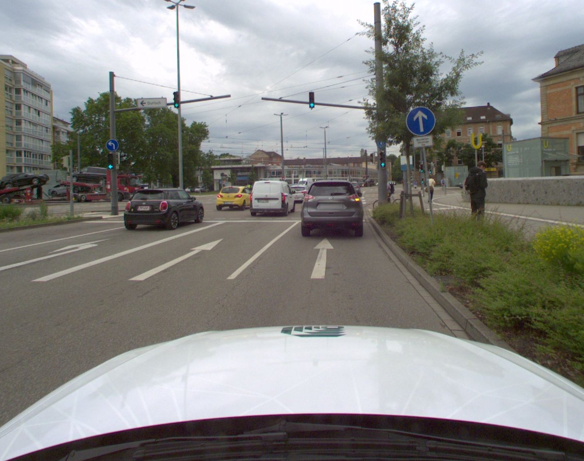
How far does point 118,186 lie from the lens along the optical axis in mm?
43314

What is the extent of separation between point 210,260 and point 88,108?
246 ft

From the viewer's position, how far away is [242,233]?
12.4 metres

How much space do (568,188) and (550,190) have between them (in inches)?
38.0

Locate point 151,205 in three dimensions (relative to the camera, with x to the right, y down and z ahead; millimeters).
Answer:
(-4472, -833, 12503)

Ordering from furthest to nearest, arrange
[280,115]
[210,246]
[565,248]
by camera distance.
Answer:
[280,115] > [210,246] > [565,248]

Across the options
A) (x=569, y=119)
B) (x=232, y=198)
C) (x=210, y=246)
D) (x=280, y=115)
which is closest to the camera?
(x=210, y=246)

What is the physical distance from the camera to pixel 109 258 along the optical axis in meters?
8.32

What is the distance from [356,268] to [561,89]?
3773 centimetres

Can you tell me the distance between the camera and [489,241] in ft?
19.6

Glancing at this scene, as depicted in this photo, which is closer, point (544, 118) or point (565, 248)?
point (565, 248)

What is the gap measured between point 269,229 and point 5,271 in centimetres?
773

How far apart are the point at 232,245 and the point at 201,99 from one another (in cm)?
1210

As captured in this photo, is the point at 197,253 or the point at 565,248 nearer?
the point at 565,248

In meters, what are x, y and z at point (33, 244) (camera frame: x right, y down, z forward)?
(-6.68, 0.30, 10.44)

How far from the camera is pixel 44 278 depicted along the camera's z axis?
6.59 metres

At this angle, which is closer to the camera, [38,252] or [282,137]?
[38,252]

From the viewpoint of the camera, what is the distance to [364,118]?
12.2m

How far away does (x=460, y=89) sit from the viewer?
390 inches

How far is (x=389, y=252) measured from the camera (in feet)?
27.8

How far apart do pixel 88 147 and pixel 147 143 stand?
32.7 feet

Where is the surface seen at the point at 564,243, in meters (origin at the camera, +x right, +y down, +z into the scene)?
(2.54, 0.11, 3.53)

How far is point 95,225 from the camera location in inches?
605
